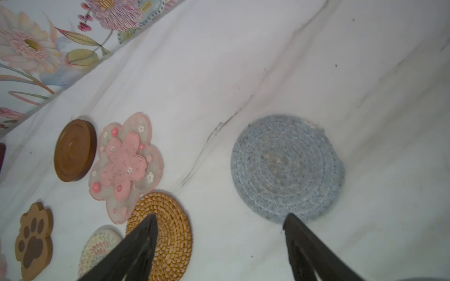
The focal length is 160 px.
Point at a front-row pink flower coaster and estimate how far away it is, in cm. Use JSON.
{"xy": [127, 170], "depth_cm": 24.5}
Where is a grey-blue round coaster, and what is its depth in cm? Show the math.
Location: (288, 172)
Endpoints: (240, 196), (330, 143)
Size in the image = √((330 - 240)² + (196 - 143)²) = 104 px
True size ≈ 10.6 cm
Distance from the camera = focal length · true size / size in the image = 160 · 10.6 / 104 = 16.3 cm
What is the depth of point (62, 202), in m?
0.29
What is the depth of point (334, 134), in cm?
15.6
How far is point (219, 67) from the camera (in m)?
0.22
